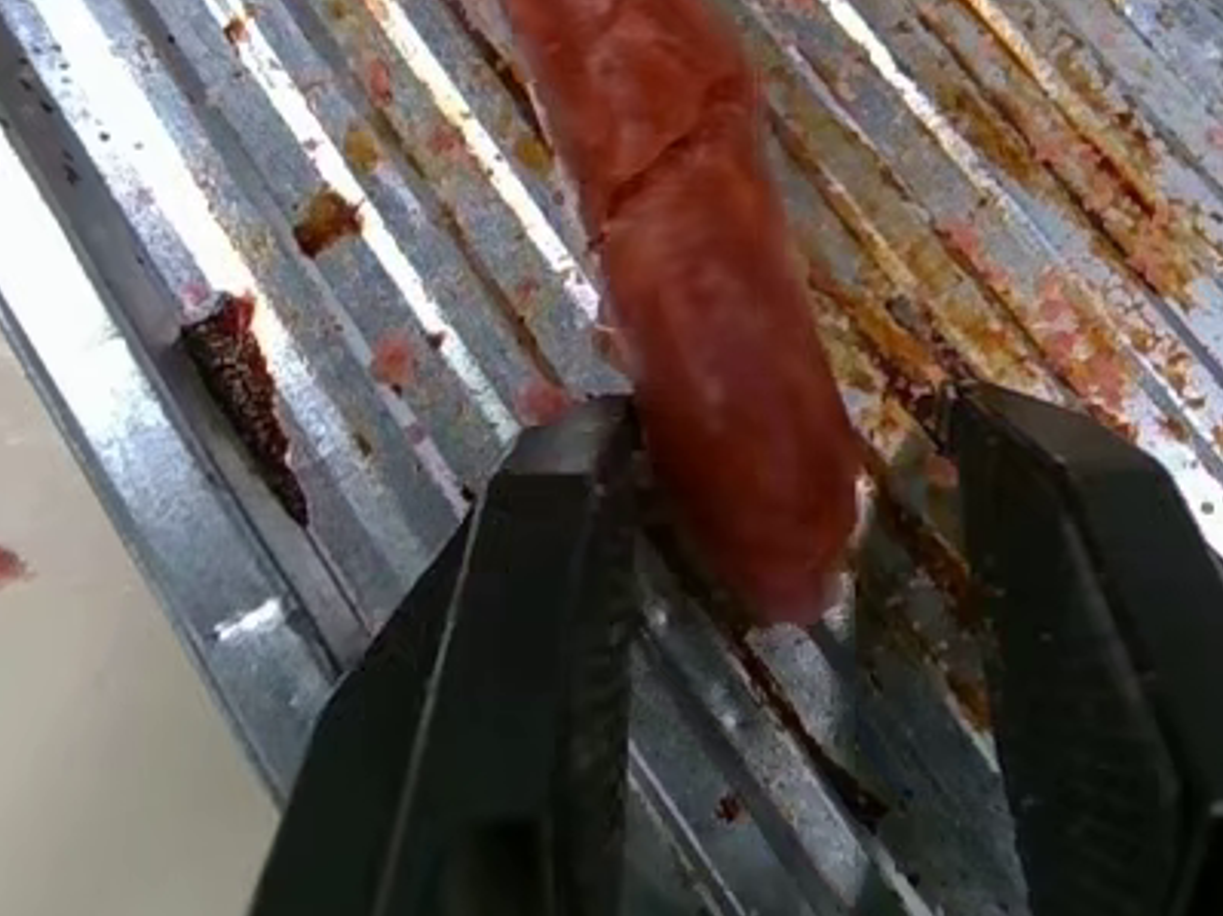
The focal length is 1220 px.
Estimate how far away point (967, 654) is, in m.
0.10
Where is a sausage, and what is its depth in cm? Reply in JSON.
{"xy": [651, 99], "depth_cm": 10.1}
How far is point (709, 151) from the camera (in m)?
0.10
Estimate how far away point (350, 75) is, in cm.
11.2
